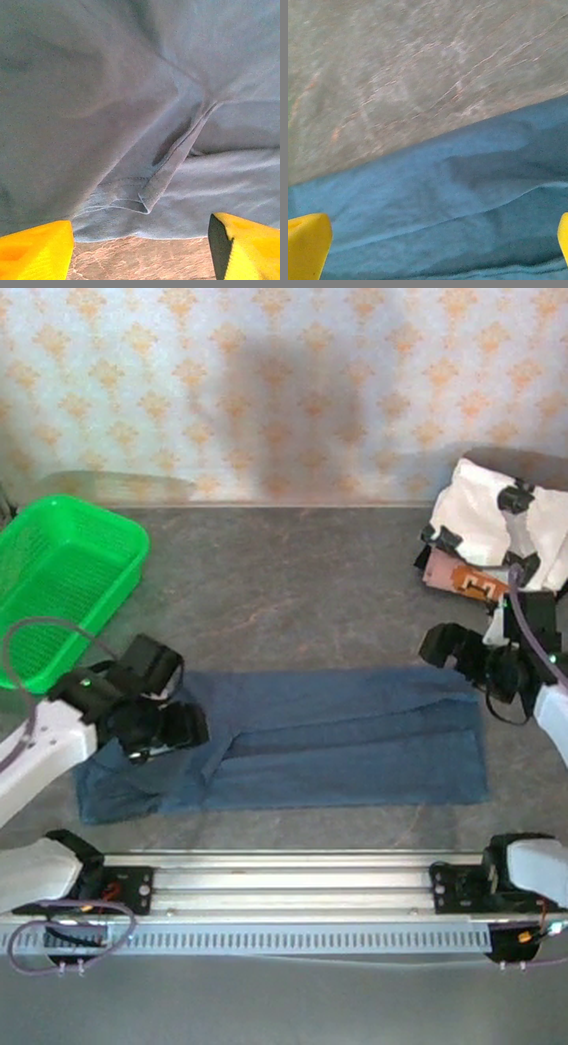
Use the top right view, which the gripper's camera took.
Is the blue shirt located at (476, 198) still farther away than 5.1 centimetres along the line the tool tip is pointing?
yep
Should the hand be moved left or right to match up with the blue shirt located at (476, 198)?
For the blue shirt located at (476, 198), it's right.
